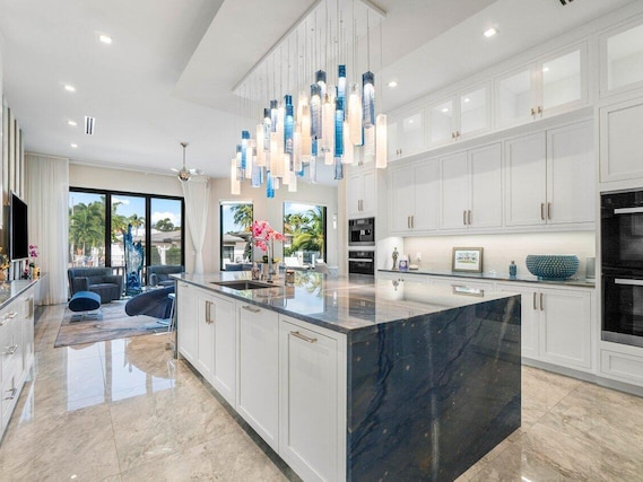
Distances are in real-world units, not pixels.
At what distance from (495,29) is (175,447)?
3.92m

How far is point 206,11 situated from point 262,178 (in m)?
1.59

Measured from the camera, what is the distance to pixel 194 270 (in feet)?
28.6

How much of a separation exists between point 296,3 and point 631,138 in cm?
276

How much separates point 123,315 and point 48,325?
991 millimetres

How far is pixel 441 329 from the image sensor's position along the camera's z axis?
1604 millimetres

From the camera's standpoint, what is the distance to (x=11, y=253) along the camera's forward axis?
13.1 feet

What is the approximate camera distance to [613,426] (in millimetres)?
2185

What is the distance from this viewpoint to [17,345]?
250 cm

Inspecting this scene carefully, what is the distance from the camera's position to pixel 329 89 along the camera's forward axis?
2697mm

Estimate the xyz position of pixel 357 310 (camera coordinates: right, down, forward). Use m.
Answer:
(0.17, 0.33, 1.59)

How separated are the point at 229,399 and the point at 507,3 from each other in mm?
3507

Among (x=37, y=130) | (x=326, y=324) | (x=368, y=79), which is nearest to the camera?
(x=326, y=324)

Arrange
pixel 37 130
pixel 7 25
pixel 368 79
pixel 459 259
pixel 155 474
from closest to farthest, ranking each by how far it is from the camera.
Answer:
1. pixel 155 474
2. pixel 368 79
3. pixel 7 25
4. pixel 459 259
5. pixel 37 130

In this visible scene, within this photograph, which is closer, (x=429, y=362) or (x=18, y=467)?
(x=429, y=362)

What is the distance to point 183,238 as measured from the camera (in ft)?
28.8

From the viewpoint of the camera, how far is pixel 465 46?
309 centimetres

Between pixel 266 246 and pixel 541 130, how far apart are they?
2.93 m

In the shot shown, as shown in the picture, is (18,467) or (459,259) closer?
(18,467)

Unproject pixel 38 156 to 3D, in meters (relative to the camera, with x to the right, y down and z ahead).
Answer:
(-5.62, -1.69, 6.81)

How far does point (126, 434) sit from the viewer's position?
218 centimetres

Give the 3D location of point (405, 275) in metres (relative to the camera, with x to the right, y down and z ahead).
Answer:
(1.09, 0.45, 4.34)

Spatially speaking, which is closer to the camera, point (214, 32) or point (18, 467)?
point (18, 467)
